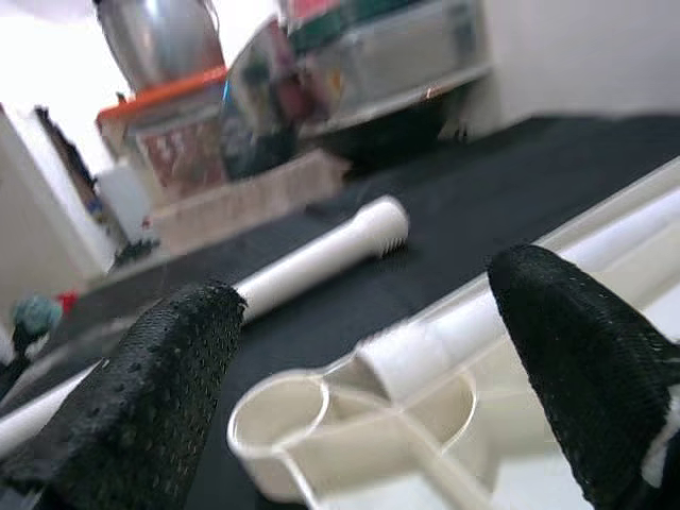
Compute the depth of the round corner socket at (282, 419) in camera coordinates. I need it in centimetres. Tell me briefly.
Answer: 22.1 centimetres or so.
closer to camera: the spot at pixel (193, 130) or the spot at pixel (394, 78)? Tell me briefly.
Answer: The spot at pixel (394, 78), by the look of it.
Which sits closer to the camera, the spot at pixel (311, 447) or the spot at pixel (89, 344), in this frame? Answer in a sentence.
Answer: The nearer one is the spot at pixel (311, 447).
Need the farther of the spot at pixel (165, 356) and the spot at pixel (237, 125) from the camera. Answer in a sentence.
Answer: The spot at pixel (237, 125) is more distant.
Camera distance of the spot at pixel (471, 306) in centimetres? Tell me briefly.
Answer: Close to 23.7 centimetres.
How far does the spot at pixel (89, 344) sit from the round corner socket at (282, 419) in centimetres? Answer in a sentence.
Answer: I get 32.1 centimetres.
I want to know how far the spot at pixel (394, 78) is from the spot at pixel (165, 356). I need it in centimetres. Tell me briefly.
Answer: Just about 79.8 centimetres.
